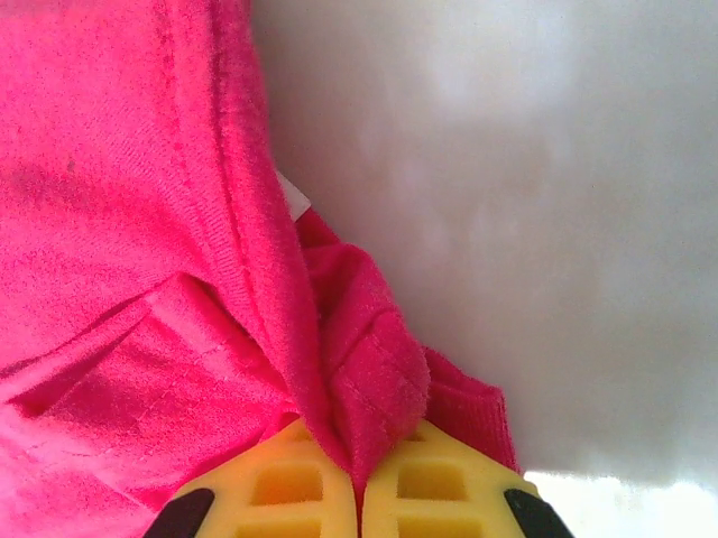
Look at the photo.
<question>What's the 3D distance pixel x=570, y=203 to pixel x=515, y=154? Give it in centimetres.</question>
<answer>1.3</answer>
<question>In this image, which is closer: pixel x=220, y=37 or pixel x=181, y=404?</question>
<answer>pixel x=220, y=37</answer>
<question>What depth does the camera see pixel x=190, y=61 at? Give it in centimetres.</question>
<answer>8.1</answer>
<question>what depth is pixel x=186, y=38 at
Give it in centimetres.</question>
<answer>8.1</answer>
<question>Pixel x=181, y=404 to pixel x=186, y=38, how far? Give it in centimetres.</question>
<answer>7.8</answer>
